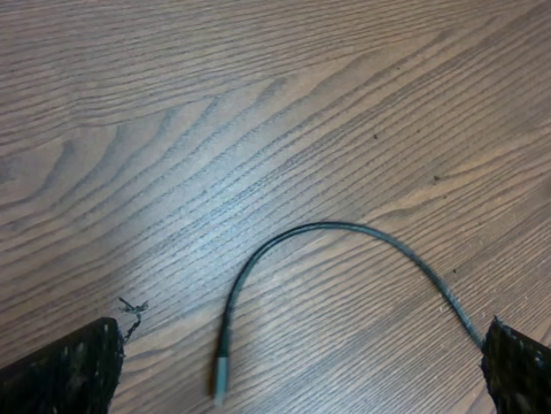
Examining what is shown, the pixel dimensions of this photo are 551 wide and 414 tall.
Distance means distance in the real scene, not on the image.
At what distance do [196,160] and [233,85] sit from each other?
61 mm

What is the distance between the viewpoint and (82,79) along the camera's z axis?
23.5 cm

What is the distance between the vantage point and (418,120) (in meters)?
0.31

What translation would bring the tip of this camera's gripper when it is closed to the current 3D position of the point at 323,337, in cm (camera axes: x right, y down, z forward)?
(2.6, 5.5, 15.9)

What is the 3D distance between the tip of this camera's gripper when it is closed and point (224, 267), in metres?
0.15

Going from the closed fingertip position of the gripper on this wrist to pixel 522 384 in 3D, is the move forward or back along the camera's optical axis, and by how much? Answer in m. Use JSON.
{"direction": "back", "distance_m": 0.021}

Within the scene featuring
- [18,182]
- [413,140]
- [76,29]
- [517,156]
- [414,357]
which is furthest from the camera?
[517,156]

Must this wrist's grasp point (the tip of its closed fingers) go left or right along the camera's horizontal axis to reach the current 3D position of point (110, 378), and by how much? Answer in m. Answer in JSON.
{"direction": "left", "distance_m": 0.047}

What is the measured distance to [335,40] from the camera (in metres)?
0.30

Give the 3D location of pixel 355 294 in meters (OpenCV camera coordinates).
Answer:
(0.058, 0.063, 0.266)

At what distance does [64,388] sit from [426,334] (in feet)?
0.86

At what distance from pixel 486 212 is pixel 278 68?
0.712 ft

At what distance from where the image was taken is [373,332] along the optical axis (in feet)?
0.87

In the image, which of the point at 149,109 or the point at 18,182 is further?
the point at 149,109

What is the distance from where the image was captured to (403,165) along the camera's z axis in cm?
29.6

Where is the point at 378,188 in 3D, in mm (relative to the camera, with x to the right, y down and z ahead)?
(80, -15, 286)

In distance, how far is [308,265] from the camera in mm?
259

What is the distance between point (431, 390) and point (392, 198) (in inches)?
5.87

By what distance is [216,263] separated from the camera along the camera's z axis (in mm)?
241

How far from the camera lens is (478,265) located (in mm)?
304

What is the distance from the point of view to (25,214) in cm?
21.5

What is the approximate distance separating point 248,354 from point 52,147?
169 mm

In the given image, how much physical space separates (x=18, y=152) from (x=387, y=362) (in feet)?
0.89

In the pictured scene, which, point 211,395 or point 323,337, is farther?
point 323,337

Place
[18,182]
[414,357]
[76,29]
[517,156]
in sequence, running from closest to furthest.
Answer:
1. [18,182]
2. [76,29]
3. [414,357]
4. [517,156]

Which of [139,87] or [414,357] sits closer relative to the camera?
[139,87]

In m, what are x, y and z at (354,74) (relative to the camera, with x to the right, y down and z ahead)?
(0.064, -0.107, 0.296)
